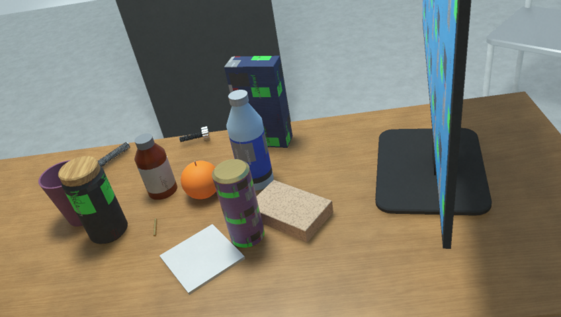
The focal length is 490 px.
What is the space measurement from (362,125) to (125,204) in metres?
0.463

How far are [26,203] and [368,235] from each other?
0.632 metres

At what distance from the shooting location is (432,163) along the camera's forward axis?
817 millimetres

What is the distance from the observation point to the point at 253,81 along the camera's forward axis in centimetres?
86.0

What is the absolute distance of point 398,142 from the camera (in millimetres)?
876

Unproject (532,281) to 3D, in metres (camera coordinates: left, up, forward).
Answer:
(-0.317, -0.155, 0.620)

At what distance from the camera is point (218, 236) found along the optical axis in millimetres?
760

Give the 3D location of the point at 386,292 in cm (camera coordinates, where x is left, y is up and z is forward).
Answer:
(-13.8, -17.4, 63.8)

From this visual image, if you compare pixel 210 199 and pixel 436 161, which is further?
pixel 210 199

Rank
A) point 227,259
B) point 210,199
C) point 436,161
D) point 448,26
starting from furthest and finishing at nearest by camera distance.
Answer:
point 210,199, point 227,259, point 436,161, point 448,26

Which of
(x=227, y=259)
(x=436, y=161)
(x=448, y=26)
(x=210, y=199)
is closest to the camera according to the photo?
(x=448, y=26)

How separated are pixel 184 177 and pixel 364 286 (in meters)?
0.346

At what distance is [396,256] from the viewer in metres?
0.684

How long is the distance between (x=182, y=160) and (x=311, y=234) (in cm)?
34.0

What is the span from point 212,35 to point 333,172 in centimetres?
156.8

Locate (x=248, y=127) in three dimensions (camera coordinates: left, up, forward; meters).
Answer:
(0.050, 0.048, 0.773)

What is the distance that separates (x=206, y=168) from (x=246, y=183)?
0.167 m

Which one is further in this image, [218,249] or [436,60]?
[218,249]

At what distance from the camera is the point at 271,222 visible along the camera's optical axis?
0.758 metres

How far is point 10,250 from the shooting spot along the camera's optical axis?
0.814 metres

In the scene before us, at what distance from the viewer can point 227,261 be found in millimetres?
716

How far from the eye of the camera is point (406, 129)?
2.967ft
